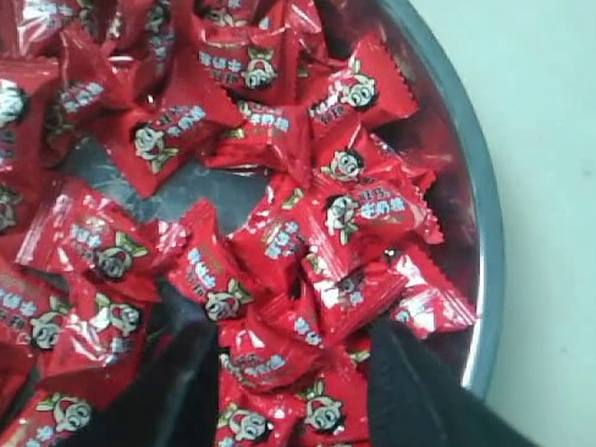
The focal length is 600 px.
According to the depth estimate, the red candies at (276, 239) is 19 cm from the camera.
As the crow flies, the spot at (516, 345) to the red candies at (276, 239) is 10 cm.
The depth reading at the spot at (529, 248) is 23 cm.
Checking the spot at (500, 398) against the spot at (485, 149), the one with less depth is the spot at (485, 149).
